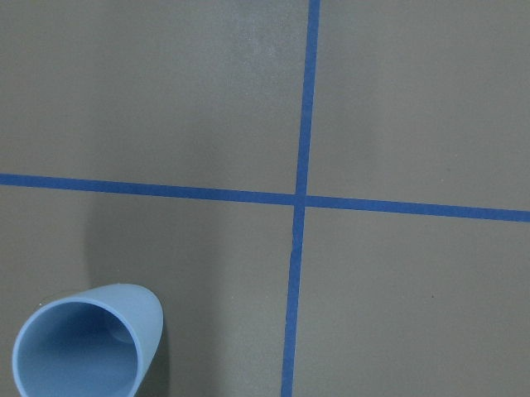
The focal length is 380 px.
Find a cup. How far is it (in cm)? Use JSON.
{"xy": [89, 343], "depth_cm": 31.1}
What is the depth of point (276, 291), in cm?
34.1
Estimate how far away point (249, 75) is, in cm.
34.5
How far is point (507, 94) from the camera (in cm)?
35.0
